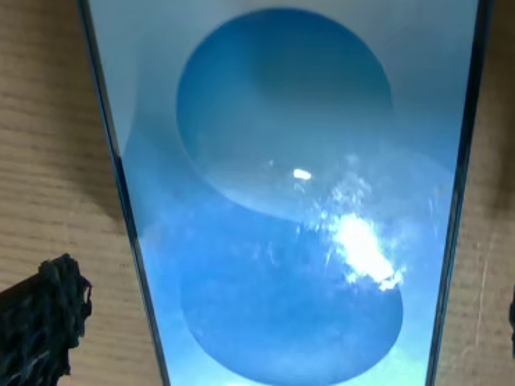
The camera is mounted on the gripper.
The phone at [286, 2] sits 81 millimetres from the camera.
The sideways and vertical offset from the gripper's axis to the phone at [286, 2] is 1 millimetre to the left and 58 millimetres up.
